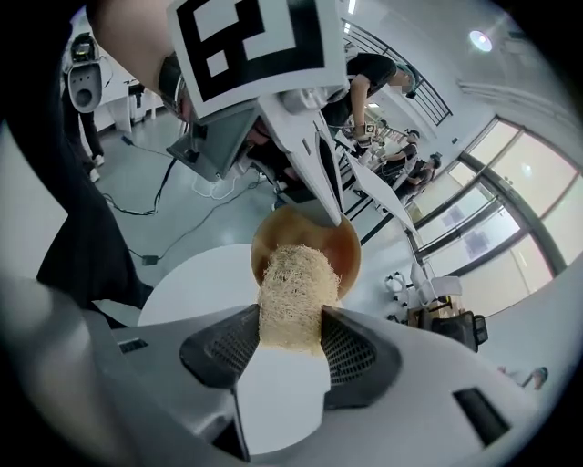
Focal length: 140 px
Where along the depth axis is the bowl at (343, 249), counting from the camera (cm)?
14.7 centimeters
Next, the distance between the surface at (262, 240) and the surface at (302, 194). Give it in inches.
2.7 inches
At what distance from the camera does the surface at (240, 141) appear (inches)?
3.3 inches
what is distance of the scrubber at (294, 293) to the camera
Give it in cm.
9.5 centimeters
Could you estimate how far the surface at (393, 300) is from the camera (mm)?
1478 millimeters
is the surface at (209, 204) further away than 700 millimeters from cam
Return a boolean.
True
